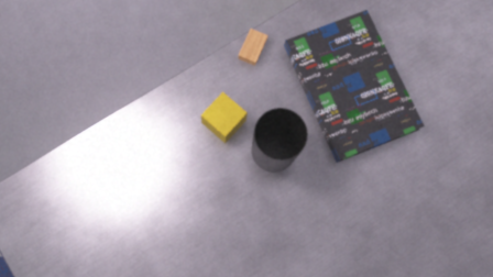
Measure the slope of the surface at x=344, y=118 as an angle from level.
0°.

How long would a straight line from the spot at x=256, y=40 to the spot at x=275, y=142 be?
14.7 cm.

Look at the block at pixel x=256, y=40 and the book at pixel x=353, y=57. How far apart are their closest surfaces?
2.5 cm.

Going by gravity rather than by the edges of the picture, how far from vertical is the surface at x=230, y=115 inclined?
90°.

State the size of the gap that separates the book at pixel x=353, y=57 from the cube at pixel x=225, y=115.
9.1 cm.

